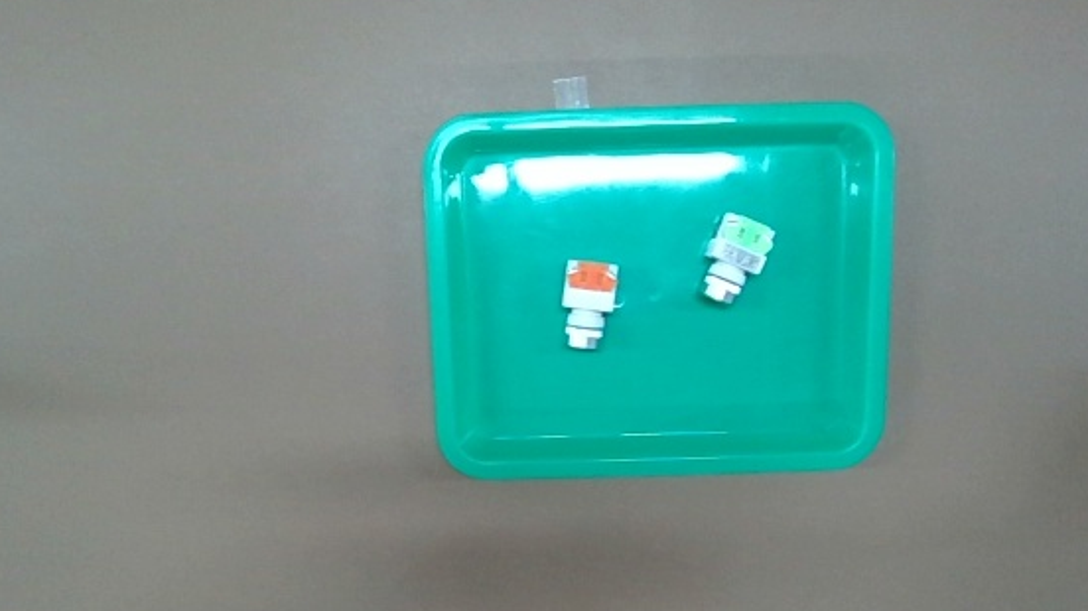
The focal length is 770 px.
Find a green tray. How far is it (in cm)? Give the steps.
Pixel: (694, 385)
Edges: (430, 295), (887, 285)
Size in the image = sqrt((887 - 430)^2 + (295 - 285)^2) = 457 px
Real size: about 33.2 cm
Distance = focal length * real size / size in the image = 770 * 33.2 / 457 = 55.9 cm
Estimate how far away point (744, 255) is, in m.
0.548
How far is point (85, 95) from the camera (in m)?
0.564
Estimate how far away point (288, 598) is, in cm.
62.3
